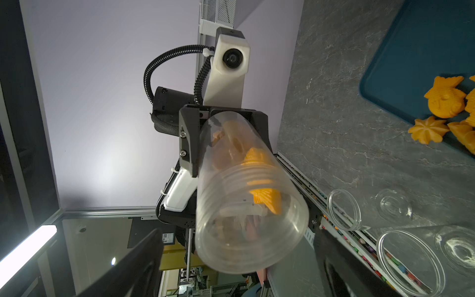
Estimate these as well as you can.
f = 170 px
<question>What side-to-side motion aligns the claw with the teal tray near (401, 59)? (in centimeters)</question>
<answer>30.4 cm right</answer>
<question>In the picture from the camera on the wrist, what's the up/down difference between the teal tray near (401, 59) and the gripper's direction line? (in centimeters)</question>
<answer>8.2 cm up</answer>
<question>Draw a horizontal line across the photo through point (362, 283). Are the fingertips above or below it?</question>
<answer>Above</answer>
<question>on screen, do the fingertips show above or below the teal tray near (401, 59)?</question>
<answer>Below</answer>
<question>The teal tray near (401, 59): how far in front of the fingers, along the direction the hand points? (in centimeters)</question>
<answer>Roughly 28.7 cm</answer>
